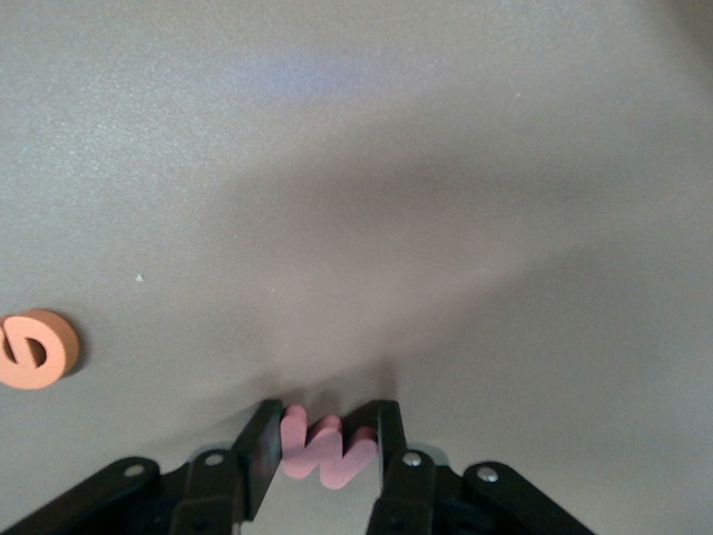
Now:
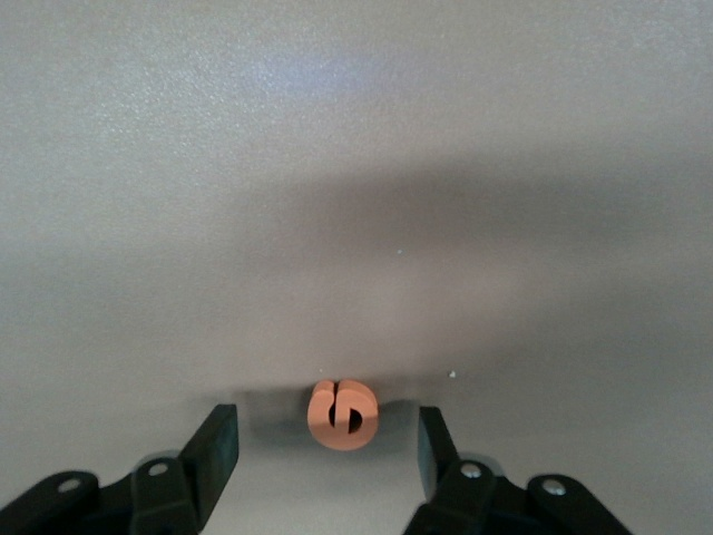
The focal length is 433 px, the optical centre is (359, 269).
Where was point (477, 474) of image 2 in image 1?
on the gripper
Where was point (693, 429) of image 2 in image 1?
[419, 283]
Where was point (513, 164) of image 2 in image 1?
[109, 24]
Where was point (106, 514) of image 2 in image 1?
on the gripper
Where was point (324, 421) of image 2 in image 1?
[4, 360]
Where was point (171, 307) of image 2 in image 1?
out of view
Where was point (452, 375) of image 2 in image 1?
[139, 279]
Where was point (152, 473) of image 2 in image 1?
on the gripper
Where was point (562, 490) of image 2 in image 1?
on the gripper
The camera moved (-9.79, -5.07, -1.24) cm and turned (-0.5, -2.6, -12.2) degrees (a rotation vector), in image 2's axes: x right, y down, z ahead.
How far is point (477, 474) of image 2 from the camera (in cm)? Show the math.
In image 1: it moves with the camera, so can't triangulate
Depth ≈ 10.9 cm
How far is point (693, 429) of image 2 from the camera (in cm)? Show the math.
In image 1: (419, 283)
Lens distortion: small
Corrected for the turn = (419, 283) rotated by (0.5, 2.6, 12.2) degrees = (435, 294)
Disparity in x = 435 − 693 = -258 px
Pixels from centre = 435 − 359 = 76 px
Depth = (focal length × move right − pixels from centre × move ahead) ÷ disparity = (433 × (-9.79) − 76 × (-1.24)) ÷ (-258) = (-4239.07 − (-94.24)) ÷ (-258) = -4144.83 ÷ (-258) = 16.1 cm
